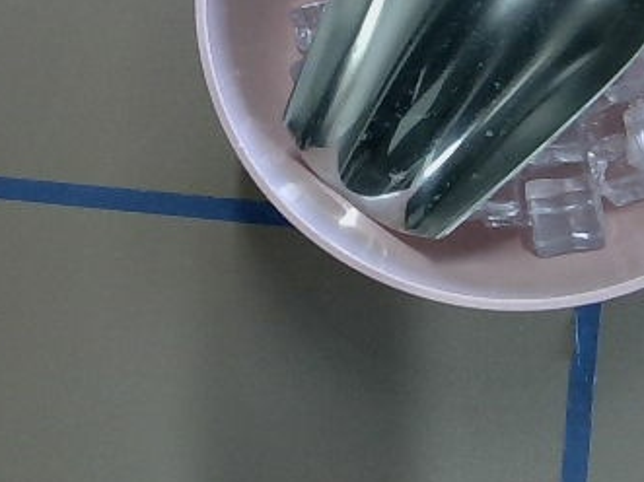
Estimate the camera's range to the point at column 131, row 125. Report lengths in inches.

Depth: 15.6in.

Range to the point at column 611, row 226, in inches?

12.8in from the camera.

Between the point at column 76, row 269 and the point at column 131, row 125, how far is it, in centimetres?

Approximately 6.9cm.

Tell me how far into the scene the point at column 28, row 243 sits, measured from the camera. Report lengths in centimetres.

It's about 40.6cm away.

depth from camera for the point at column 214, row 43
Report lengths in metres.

Looks like 0.293m.

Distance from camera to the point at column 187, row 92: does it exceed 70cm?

No.

